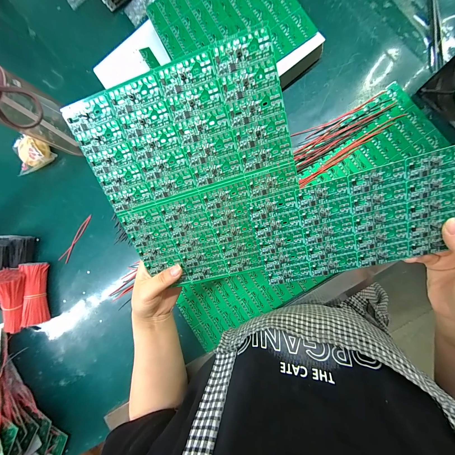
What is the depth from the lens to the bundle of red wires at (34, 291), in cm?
41.5
